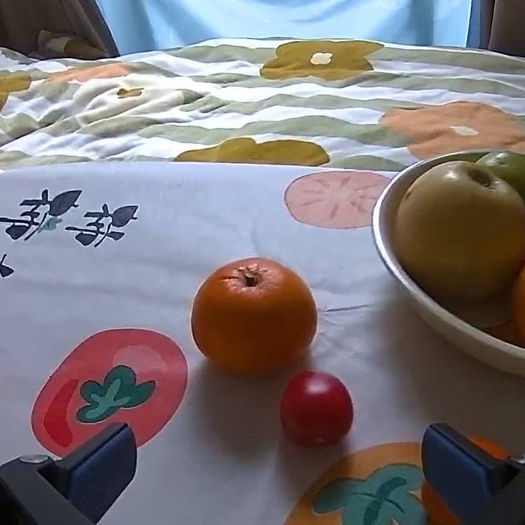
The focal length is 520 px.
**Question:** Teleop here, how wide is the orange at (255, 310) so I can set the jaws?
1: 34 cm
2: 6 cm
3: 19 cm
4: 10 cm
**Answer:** 2

